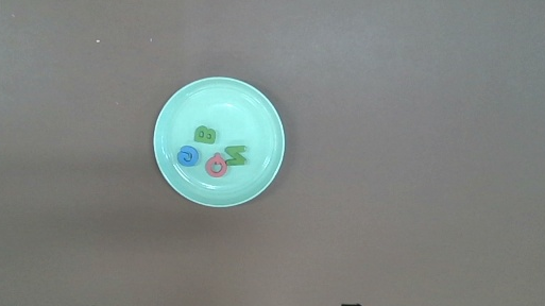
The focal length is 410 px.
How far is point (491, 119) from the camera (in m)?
0.631
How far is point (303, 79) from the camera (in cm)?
62.8
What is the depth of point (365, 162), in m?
0.648
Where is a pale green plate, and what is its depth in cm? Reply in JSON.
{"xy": [219, 134], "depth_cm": 64.2}
